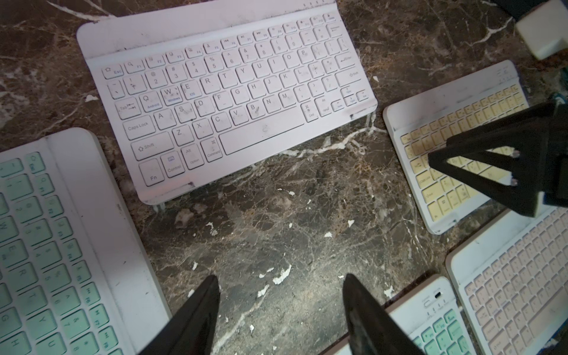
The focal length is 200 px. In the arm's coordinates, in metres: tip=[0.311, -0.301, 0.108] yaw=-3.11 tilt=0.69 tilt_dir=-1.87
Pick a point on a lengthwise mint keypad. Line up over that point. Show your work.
Lengthwise mint keypad: at (50, 295)
Going straight down, the gripper lands at: (254, 249)
Gap right in the picture ≈ -0.145 m
Gap up in the picture ≈ -0.021 m
Picture right, in the arm's axes = (cos(yaw), sin(yaw)) = (cos(-3.11), sin(-3.11)) = (-1.000, -0.032)
Picture up, in the arm's axes = (-sin(yaw), cos(yaw)) = (0.032, -1.000)
Move = gap right * picture right + gap up * picture up = -0.145 * (-1.000, -0.032) + (-0.021) * (0.032, -1.000) = (0.144, 0.026) m
New position = tip + move = (0.311, -0.301) + (0.144, 0.026) = (0.455, -0.275) m
Distance to move = sqrt(0.144^2 + 0.026^2) = 0.146 m
Lined up before moving (within 0.02 m)? 0.146 >= 0.02, so no
